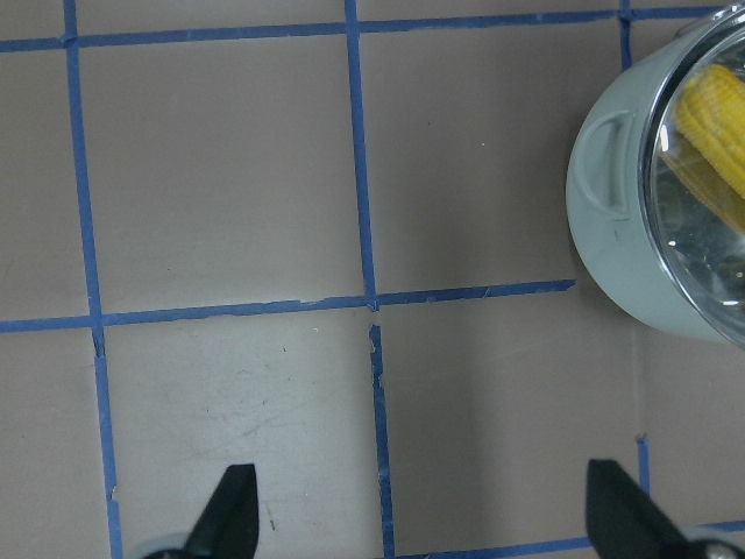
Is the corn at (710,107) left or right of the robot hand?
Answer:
right
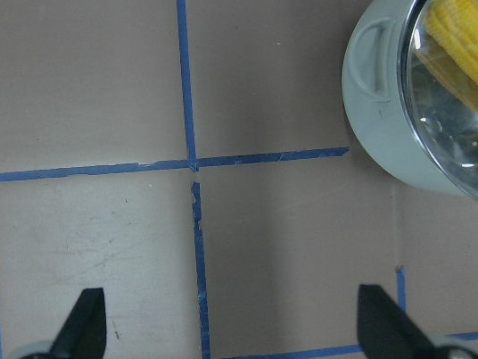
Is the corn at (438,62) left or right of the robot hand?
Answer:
right
